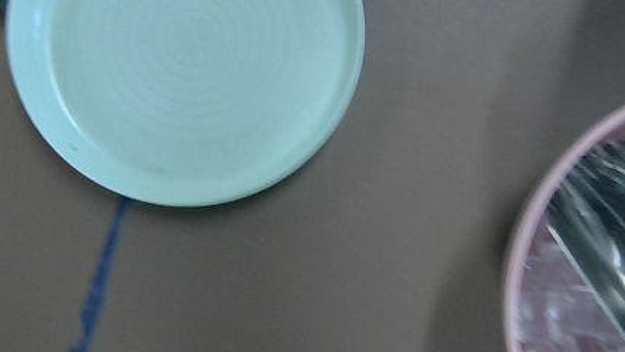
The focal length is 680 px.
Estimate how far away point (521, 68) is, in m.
0.388
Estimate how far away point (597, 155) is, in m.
0.325
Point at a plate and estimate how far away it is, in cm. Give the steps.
Position in the image: (187, 19)
Opposite edges: (6, 30), (363, 30)
Apparent size = 363 - 6 = 357 px
Actual size ≈ 18.9 cm
Depth = focal length * actual size / apparent size = 680 * 18.9 / 357 = 36.0 cm
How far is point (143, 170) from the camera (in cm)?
37.3
